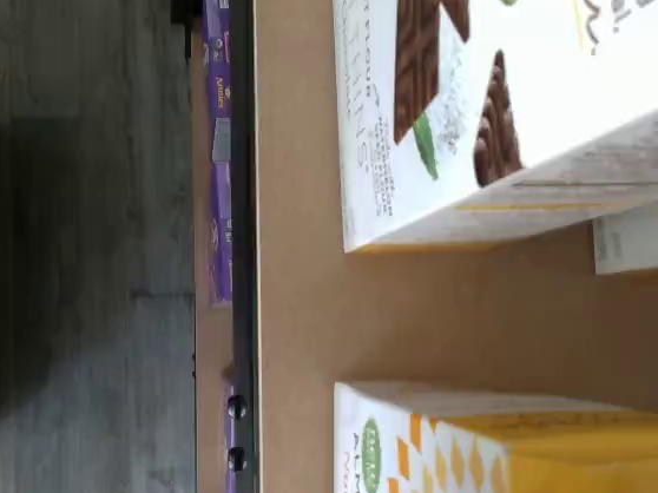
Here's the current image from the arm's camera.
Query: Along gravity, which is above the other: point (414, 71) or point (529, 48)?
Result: Point (529, 48) is higher.
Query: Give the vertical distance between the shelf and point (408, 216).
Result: Its height is 71 millimetres.
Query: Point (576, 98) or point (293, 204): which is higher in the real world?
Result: Point (576, 98) is higher.
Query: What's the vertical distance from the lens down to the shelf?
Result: It's 239 millimetres up.
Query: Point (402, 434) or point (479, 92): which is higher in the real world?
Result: Point (479, 92) is higher.
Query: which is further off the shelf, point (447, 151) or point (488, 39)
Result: Point (488, 39) is higher.
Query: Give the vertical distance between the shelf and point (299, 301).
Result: It's 0 millimetres up.
